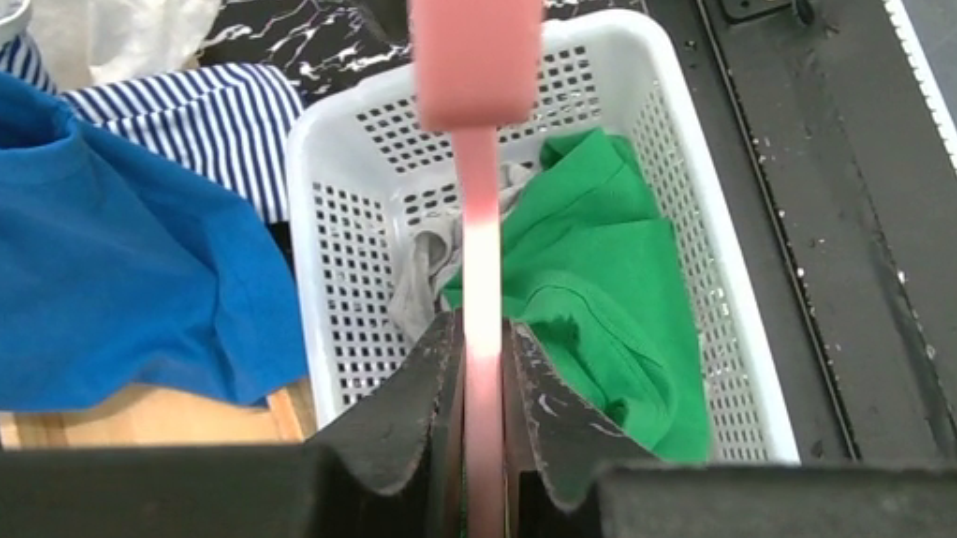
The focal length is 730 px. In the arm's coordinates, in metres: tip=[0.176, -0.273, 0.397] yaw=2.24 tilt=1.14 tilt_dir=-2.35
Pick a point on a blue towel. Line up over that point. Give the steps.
Blue towel: at (73, 265)
Where the gripper would land: (489, 337)
Error right in the picture ≈ -0.320 m
Error up in the picture ≈ 0.078 m
Picture right, in the arm's axes = (cos(yaw), sin(yaw)) = (cos(2.24), sin(2.24)) = (-0.620, 0.784)
Picture up, in the arm's axes = (-sin(yaw), cos(yaw)) = (-0.784, -0.620)
Move = error right * picture right + error up * picture up = -0.320 * (-0.620, 0.784) + 0.078 * (-0.784, -0.620) = (0.137, -0.299) m
Goal = tip + move = (0.176, -0.273) + (0.137, -0.299) = (0.313, -0.572) m
Length of the move = sqrt(0.137^2 + (-0.299)^2) = 0.329 m
Already lined up (within 0.02 m)? 0.329 >= 0.02, so no
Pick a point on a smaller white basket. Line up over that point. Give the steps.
Smaller white basket: at (369, 175)
Where the gripper would land: (489, 337)
Error right in the picture ≈ -0.183 m
Error up in the picture ≈ 0.169 m
Picture right, in the arm's axes = (cos(yaw), sin(yaw)) = (cos(2.24), sin(2.24)) = (-0.620, 0.784)
Picture up, in the arm's axes = (-sin(yaw), cos(yaw)) = (-0.784, -0.620)
Move = error right * picture right + error up * picture up = -0.183 * (-0.620, 0.784) + 0.169 * (-0.784, -0.620) = (-0.019, -0.248) m
Goal = tip + move = (0.176, -0.273) + (-0.019, -0.248) = (0.157, -0.521) m
Length of the move = sqrt((-0.019)^2 + (-0.248)^2) = 0.249 m
Already lined up (within 0.02 m)? 0.249 >= 0.02, so no
